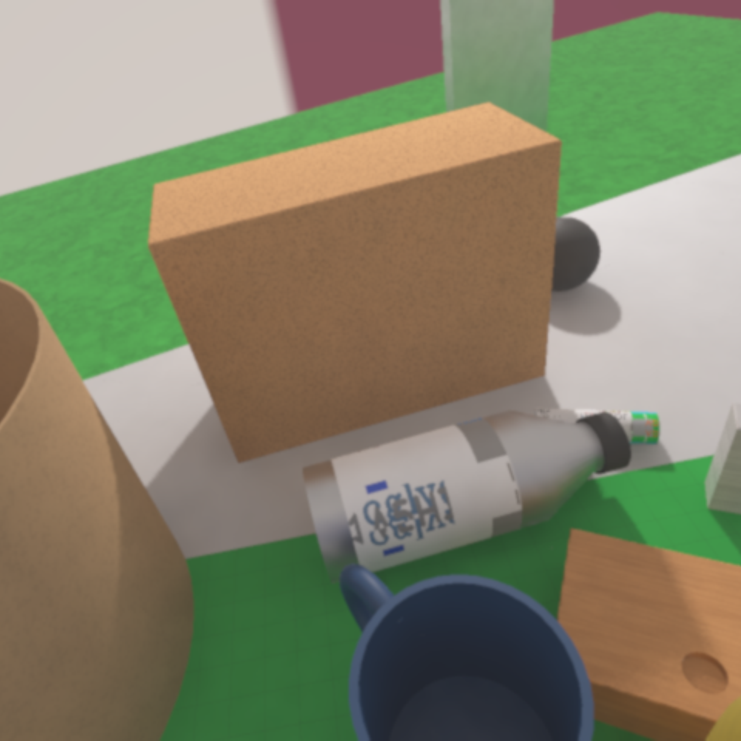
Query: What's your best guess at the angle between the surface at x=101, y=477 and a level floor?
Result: ~90 deg
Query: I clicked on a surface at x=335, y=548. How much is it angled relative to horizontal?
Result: ~64 deg
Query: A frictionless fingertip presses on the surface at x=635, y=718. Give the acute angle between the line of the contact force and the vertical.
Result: ~90 deg
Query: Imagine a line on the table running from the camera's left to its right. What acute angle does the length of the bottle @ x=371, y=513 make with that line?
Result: ~14 deg
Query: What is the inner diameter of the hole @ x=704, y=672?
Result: ~0.015 meters
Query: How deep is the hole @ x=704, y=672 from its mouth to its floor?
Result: ~0.004 meters
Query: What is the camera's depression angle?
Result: ~39 deg
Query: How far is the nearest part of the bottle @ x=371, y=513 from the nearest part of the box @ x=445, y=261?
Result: ~0.057 meters
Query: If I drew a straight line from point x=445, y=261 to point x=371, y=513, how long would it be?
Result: ~0.142 meters
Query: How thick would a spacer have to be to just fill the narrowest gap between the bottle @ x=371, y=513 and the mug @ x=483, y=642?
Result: ~0.014 meters
